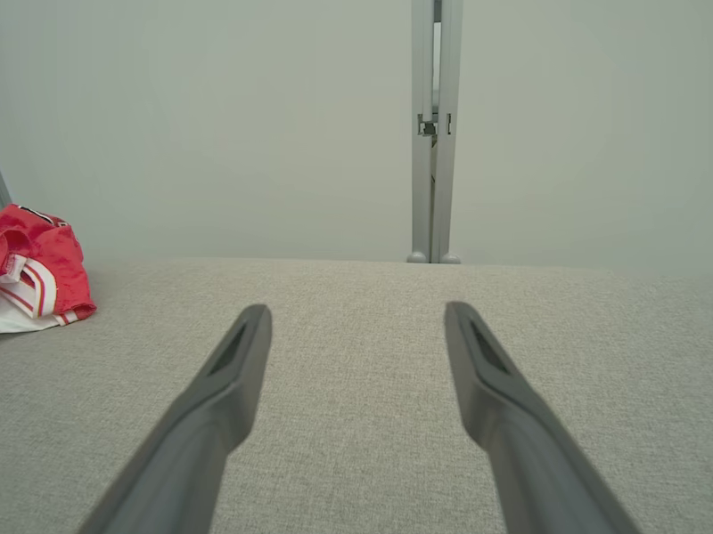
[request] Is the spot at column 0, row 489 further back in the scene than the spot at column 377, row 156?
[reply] Nope.
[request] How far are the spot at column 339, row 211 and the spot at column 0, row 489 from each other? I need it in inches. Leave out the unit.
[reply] 27.8
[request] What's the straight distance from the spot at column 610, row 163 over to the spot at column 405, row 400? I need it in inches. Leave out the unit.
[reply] 25.7
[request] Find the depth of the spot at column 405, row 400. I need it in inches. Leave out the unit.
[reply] 11.9
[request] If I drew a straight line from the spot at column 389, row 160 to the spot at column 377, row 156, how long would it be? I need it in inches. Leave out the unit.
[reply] 0.9
